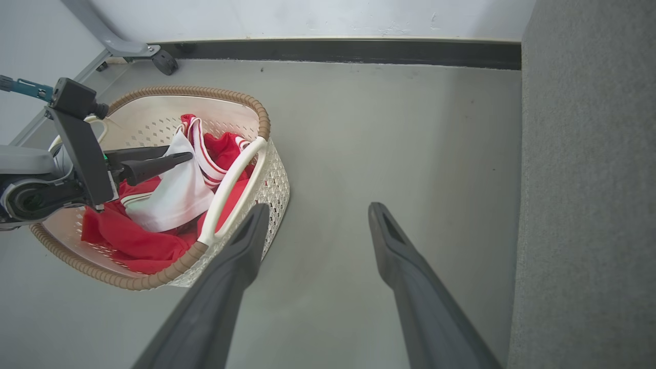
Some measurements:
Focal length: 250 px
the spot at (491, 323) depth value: 25.9 cm
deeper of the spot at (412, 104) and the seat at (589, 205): the spot at (412, 104)
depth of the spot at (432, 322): 6.2 cm
